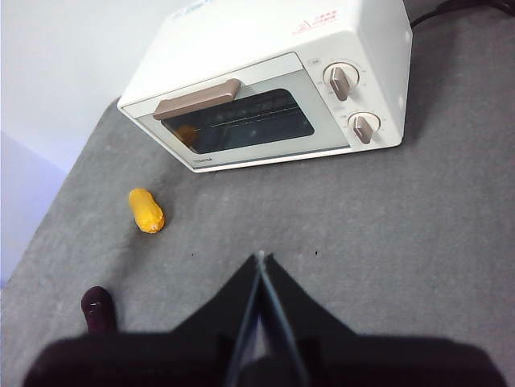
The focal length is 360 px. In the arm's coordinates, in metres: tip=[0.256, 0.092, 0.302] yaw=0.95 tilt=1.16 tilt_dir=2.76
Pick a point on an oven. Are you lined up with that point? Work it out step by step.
Oven: pixel (273, 89)
Spot straight below the gripper: below the picture
Gap right in the picture ≈ -0.047 m
Gap up in the picture ≈ 0.302 m
Picture right, in the arm's axes = (cos(yaw), sin(yaw)) = (cos(0.95), sin(0.95)) = (0.582, 0.813)
Picture up, in the arm's axes = (-sin(yaw), cos(yaw)) = (-0.813, 0.582)
Move = gap right × picture right + gap up × picture up = -0.047 × (0.582, 0.813) + 0.302 × (-0.813, 0.582) = (-0.273, 0.138) m
Target = tip + move = (0.256, 0.092) + (-0.273, 0.138) = (-0.017, 0.230) m
Length of the move = √((-0.273)² + 0.138²) = 0.306 m
Lined up (within 0.02 m)? 0.306 ≥ 0.02, so no
